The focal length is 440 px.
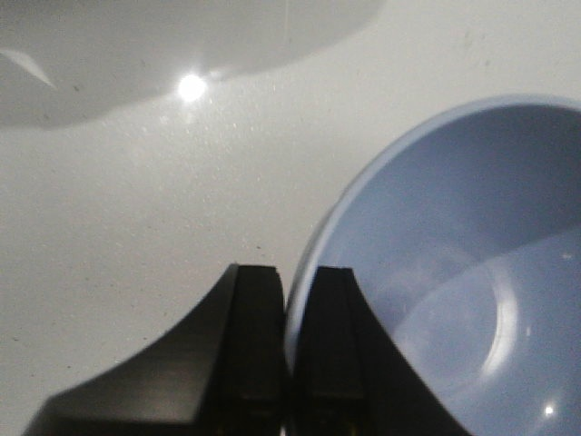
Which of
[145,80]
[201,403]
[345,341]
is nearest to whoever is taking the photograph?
[201,403]

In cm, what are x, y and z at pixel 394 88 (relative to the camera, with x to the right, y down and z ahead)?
(6.1, -6.5, 26.5)

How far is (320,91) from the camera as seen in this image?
0.869 ft

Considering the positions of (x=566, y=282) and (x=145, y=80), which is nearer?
(x=566, y=282)

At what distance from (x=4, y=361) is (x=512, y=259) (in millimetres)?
255

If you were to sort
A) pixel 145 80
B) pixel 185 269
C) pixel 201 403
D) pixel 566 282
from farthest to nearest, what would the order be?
pixel 145 80, pixel 185 269, pixel 566 282, pixel 201 403

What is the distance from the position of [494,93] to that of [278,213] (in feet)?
0.48

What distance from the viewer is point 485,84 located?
0.866 ft

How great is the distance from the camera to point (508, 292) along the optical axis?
0.17 metres

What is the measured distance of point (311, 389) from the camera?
0.239 ft

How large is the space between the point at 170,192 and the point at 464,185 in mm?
165

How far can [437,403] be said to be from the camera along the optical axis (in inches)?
2.79

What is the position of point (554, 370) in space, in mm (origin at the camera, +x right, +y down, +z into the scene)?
(93, 61, 159)

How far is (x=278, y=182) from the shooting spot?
0.26m

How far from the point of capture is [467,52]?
0.878 feet

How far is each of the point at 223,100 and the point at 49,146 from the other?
0.343 ft

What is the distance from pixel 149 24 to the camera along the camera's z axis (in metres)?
0.27

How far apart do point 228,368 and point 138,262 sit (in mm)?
185

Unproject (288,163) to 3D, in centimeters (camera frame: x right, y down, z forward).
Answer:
(-0.2, -2.0, 25.8)

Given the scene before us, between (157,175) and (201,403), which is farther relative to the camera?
(157,175)

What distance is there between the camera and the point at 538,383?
0.16m

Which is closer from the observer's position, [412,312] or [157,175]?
[412,312]

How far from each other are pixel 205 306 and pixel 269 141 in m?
0.18
